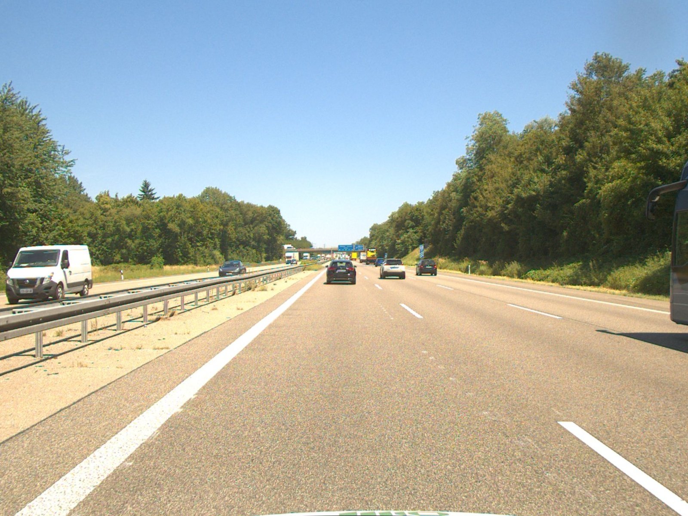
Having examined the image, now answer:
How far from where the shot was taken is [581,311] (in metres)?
21.4

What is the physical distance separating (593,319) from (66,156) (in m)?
64.0

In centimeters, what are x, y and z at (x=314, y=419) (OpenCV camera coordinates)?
(-29, 151, 685)

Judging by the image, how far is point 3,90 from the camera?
54.5 m

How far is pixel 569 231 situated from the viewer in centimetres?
5273

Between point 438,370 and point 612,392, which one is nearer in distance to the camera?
point 612,392

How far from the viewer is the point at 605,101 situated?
167ft

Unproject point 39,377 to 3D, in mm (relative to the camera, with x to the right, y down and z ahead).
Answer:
(-4013, 1507, 9249)

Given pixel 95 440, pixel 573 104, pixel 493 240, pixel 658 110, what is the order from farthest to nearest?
pixel 493 240 > pixel 573 104 > pixel 658 110 > pixel 95 440

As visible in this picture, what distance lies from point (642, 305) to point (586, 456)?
68.6ft

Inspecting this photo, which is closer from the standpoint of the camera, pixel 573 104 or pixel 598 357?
pixel 598 357

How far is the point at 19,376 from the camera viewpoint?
9.50 meters

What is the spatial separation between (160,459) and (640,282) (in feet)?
109

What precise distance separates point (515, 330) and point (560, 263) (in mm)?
40320

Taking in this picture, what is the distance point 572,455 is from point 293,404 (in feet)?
9.96

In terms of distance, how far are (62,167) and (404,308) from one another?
2260 inches

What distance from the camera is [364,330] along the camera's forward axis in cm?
1566

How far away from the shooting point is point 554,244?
57.5 meters

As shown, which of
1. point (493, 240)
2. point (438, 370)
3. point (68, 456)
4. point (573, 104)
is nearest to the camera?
point (68, 456)

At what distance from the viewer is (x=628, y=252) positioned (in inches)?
1641

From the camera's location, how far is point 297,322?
17530mm

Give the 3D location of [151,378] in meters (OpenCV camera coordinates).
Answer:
(-2.52, 1.50, 9.14)

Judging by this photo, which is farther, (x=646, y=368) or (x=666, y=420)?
(x=646, y=368)
